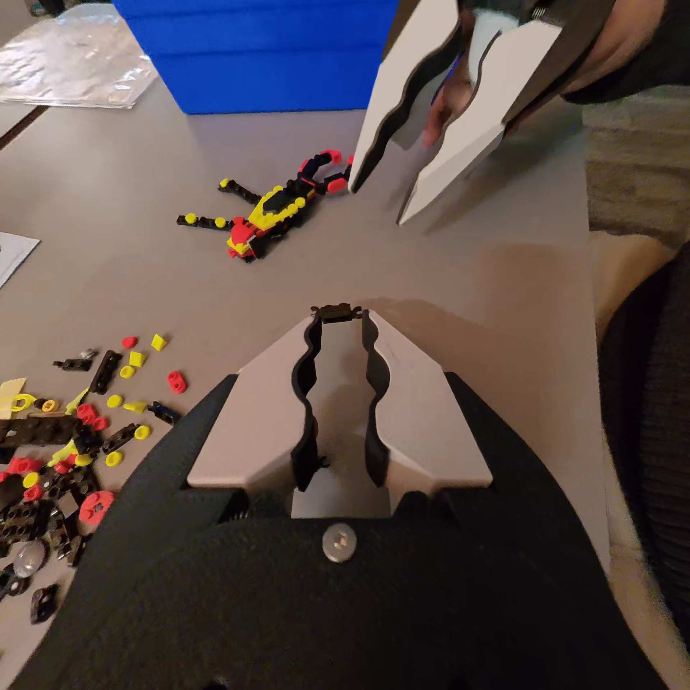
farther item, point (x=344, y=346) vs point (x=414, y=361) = point (x=344, y=346)
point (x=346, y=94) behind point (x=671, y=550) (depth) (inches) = 6.1
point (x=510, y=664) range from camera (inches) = 1.5
